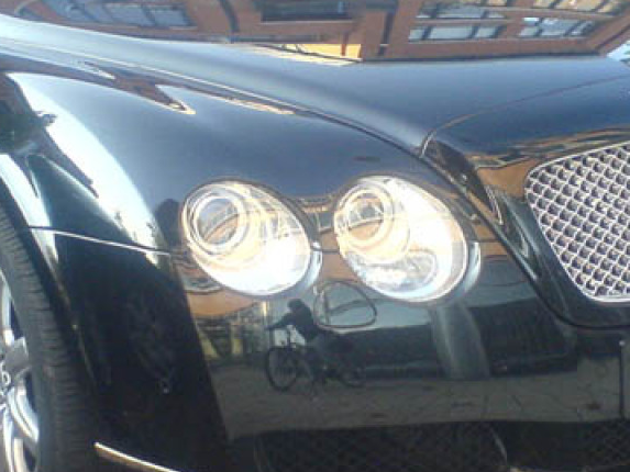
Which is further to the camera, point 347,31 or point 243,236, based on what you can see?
point 347,31

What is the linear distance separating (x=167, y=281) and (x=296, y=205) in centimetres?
27

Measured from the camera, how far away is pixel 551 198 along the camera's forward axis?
279 cm

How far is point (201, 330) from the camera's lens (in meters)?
2.69

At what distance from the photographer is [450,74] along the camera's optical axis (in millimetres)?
2991

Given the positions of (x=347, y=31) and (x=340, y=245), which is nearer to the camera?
(x=340, y=245)

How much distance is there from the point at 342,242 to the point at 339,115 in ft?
0.92

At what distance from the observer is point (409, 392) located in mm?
2679

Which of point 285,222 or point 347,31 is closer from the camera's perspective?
point 285,222

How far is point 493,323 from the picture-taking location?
2692 mm

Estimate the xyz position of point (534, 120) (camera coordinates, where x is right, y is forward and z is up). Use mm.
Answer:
(409, 2847, 216)

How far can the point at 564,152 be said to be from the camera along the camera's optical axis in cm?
281

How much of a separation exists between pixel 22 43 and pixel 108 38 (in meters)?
0.21

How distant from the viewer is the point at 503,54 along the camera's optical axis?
3095 mm

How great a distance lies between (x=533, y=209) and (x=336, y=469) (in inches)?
23.2

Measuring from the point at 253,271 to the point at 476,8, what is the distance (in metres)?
1.07

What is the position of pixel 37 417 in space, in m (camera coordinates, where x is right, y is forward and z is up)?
(-0.55, 3.02, -0.36)

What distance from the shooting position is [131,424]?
2836 millimetres

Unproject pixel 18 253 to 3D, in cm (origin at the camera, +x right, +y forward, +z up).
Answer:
(-59, 302, -3)

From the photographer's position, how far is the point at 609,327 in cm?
276

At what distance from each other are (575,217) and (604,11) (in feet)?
2.95
